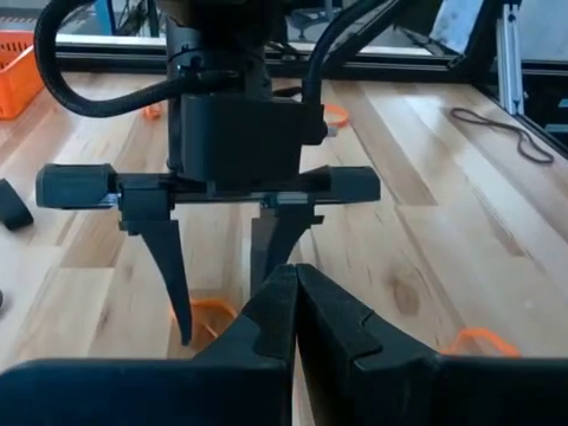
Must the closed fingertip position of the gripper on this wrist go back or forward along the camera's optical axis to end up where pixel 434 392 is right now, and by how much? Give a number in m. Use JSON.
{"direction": "back", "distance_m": 0.072}

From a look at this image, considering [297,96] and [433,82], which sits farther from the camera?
[433,82]

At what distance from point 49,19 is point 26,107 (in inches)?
13.56

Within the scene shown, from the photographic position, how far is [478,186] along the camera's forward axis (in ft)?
1.241

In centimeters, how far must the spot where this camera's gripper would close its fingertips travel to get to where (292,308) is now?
3.4

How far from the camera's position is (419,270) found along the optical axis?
11.14 inches

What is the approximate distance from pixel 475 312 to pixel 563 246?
0.124 metres

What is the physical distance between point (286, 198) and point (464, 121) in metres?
0.376

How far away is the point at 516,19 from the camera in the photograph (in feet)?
1.771

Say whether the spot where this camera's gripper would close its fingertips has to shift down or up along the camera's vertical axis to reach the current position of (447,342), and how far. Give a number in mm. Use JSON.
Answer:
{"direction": "down", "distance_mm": 59}

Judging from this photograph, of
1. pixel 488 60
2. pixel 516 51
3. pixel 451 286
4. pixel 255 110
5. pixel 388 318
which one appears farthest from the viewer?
pixel 488 60

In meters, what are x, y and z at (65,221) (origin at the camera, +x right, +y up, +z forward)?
(-0.170, -0.007, 0.288)

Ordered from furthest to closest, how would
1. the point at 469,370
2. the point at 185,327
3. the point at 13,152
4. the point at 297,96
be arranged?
the point at 297,96 → the point at 13,152 → the point at 185,327 → the point at 469,370

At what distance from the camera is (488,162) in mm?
415

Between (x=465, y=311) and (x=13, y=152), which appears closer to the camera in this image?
(x=465, y=311)

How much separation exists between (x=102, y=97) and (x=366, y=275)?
394 millimetres

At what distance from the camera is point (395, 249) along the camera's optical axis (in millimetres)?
298

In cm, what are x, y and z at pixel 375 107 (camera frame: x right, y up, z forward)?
(11.9, 13.8, 50.9)

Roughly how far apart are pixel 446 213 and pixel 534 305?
0.330ft

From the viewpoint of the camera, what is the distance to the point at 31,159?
0.351m

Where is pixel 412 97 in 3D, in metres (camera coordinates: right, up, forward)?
(0.178, 0.161, 0.544)

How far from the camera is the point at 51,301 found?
0.759 ft

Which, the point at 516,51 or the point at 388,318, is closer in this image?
the point at 388,318

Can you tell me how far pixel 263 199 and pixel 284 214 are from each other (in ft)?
0.053

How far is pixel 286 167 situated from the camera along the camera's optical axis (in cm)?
16.7

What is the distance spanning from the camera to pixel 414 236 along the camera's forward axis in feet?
1.026

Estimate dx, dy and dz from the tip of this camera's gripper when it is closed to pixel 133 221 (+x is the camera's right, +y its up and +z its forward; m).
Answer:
(-0.081, 0.015, 0.081)
